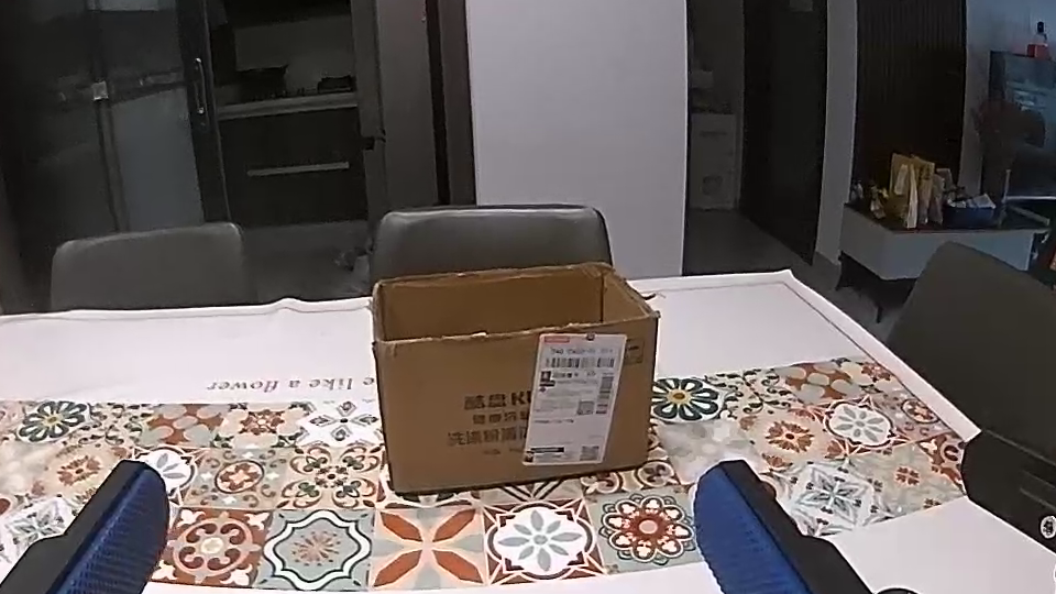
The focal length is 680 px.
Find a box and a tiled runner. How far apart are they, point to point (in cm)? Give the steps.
Box: pixel (508, 376), depth ≈ 53.1 cm
Tiled runner: pixel (283, 495), depth ≈ 57.6 cm
Offset in the image plane ≈ 22.7 cm
Depth offset = 57.6 - 53.1 = 4.5 cm
Straight-line distance = sqrt(offset in the image plane^2 + depth offset^2) = sqrt(22.7^2 + 4.5^2) = 23.1 cm
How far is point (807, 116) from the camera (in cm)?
283.1
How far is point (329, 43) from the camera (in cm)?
368.0
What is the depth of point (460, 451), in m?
0.553
